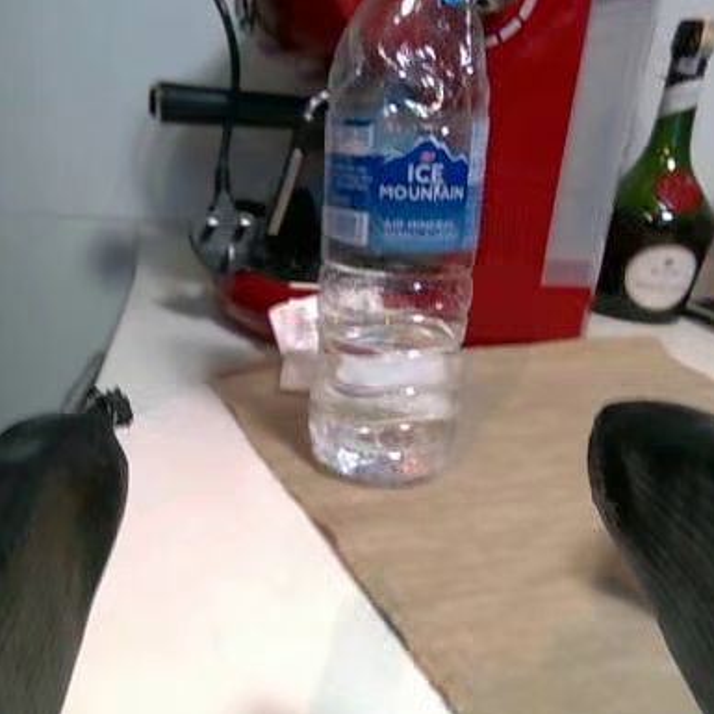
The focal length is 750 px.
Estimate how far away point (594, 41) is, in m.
0.448
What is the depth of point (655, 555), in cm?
8.5
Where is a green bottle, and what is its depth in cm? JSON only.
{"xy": [661, 188], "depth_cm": 61.1}
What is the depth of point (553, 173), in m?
0.468
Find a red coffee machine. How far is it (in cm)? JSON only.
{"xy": [573, 115], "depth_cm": 45.8}
